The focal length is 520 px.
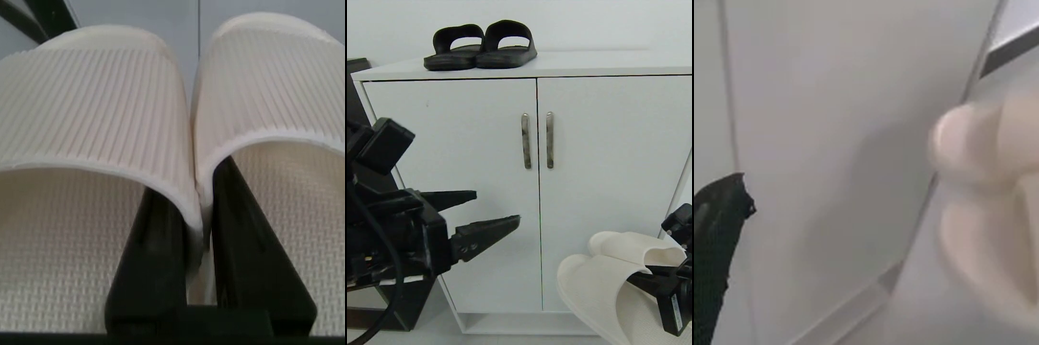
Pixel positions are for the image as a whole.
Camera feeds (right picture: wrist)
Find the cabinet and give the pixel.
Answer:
(840, 108)

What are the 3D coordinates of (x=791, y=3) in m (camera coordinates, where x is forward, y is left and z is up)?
(0.316, 0.044, 0.099)

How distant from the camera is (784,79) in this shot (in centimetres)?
35.5

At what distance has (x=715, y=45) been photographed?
0.30 m

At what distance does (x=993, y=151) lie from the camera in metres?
0.32

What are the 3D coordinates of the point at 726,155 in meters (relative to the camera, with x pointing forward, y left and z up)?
(0.358, 0.094, 0.010)

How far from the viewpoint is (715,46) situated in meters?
0.30

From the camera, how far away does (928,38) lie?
1.458 ft

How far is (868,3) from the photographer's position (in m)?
0.36

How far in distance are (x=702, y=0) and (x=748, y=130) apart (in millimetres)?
105

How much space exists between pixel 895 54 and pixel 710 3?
0.18 m

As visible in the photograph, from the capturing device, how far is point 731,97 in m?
0.33

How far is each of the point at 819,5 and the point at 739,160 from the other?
121 millimetres

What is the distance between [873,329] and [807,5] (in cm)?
66.6

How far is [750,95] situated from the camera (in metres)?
0.34
